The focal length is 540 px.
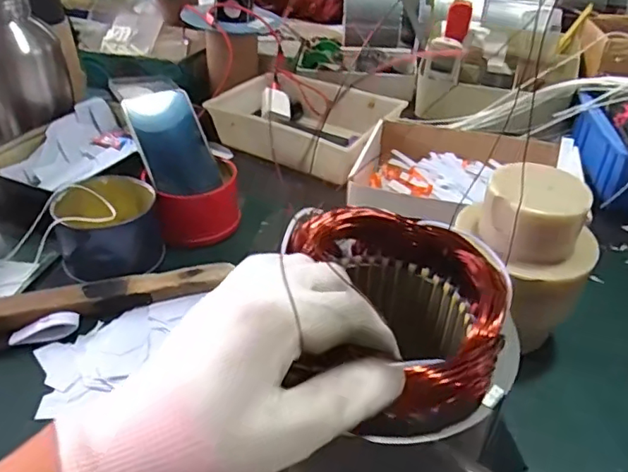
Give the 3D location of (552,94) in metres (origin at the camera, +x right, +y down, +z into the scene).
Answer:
(0.354, -0.210, 0.808)

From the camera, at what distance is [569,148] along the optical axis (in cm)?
64.7

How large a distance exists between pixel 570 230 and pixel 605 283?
0.639ft

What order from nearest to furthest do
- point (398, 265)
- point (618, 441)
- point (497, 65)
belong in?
point (398, 265) < point (618, 441) < point (497, 65)

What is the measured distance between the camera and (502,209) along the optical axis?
1.387 ft

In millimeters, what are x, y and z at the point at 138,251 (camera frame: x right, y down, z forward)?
(-177, 15, 549)

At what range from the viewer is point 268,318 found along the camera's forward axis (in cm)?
22.4

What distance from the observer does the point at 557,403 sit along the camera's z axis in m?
0.462

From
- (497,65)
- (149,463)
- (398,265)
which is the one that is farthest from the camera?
(497,65)

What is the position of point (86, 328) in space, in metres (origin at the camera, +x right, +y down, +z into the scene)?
(-0.208, 0.085, 0.497)

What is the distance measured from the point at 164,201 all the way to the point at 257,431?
0.379 metres

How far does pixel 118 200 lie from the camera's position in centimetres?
57.1

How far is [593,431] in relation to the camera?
0.439 metres

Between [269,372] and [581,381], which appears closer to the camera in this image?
[269,372]

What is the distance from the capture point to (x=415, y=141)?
2.307 ft

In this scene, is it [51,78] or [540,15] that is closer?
[51,78]

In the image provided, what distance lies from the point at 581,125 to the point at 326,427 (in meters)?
0.724

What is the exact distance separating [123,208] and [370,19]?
693 mm

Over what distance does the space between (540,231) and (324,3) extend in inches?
42.26

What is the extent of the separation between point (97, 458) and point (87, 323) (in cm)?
31.5

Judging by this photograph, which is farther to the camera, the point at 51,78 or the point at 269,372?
the point at 51,78

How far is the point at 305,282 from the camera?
9.97 inches

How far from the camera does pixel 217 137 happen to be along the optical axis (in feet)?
2.652
